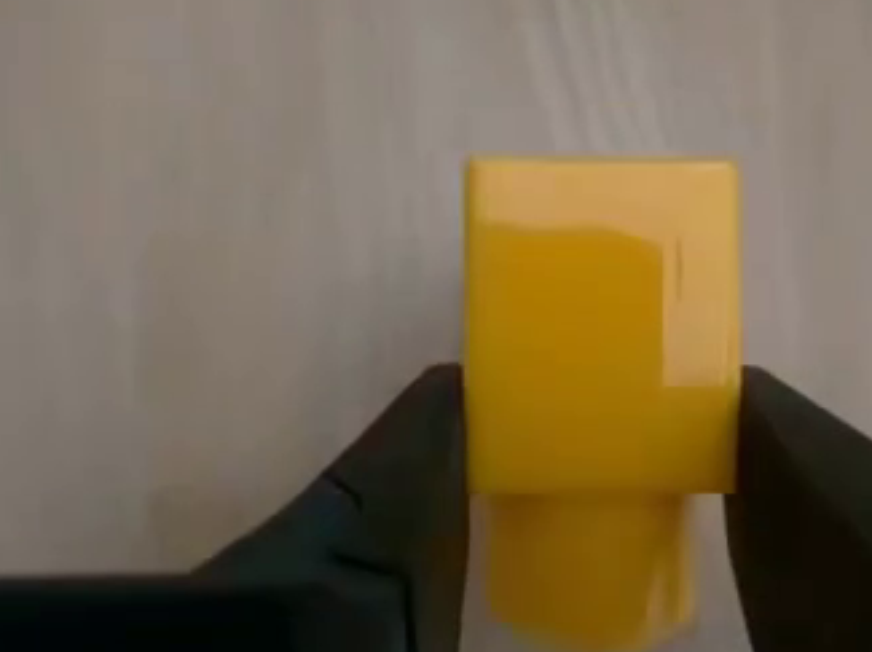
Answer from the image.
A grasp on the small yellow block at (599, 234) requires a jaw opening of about 3.0 cm.
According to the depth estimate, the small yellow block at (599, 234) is 9.7 cm from the camera.
